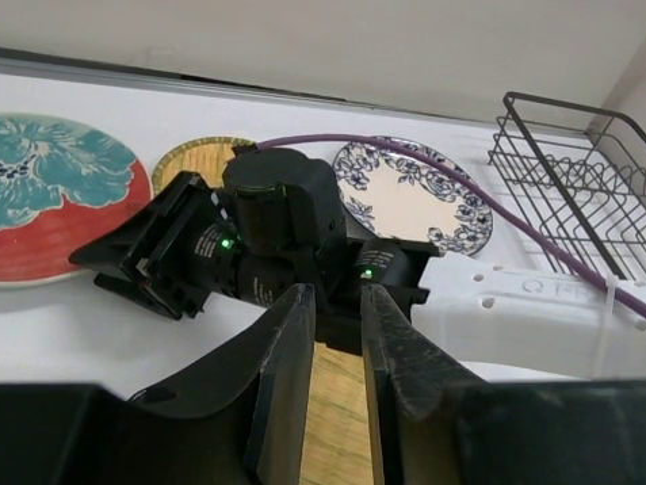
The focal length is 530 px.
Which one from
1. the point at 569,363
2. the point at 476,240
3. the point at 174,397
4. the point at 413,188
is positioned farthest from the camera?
the point at 413,188

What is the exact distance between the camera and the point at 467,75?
0.83 m

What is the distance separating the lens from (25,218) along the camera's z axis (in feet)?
1.58

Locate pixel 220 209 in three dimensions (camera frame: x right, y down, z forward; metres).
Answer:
(-0.079, -0.026, 0.413)

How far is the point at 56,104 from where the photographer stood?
23.86 inches

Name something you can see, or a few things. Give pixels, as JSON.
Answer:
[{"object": "purple cable", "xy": [535, 235]}]

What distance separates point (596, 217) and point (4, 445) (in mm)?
873

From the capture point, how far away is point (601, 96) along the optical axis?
0.94m

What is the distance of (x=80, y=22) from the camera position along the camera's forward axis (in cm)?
64.0

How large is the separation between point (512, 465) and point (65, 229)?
0.52m

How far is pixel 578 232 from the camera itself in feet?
2.43

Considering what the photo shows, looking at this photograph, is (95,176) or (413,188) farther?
(413,188)

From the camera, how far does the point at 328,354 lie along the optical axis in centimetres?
48.0

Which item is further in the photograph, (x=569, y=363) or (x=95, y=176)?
(x=95, y=176)

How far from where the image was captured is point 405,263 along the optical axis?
0.35m

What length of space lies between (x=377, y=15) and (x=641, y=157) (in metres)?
0.55

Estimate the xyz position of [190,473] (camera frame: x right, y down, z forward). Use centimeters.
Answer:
(-1.3, 2.3, 5.4)

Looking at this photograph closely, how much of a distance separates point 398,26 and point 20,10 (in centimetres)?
47.0
